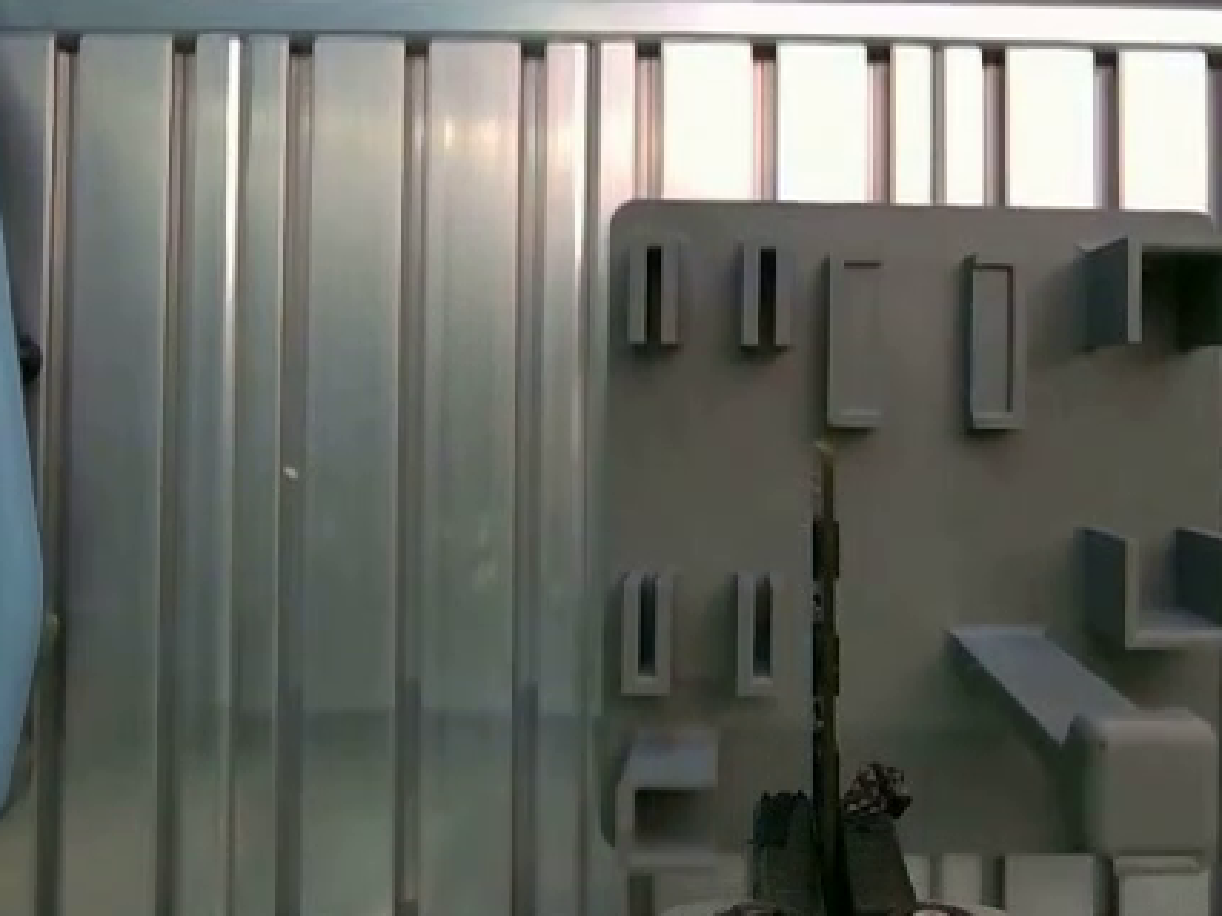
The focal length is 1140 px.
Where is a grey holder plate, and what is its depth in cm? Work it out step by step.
Location: (1011, 376)
Edges: (917, 848), (923, 210)
Size in pixels = √((923 - 917)² + (848 - 210)²) = 638 px
Physical size ≈ 21.4 cm
Depth = focal length × physical size / size in pixels = 1140 × 21.4 / 638 = 38.2 cm
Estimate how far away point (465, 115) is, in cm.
38.6
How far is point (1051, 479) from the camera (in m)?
0.381
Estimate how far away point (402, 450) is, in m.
0.381
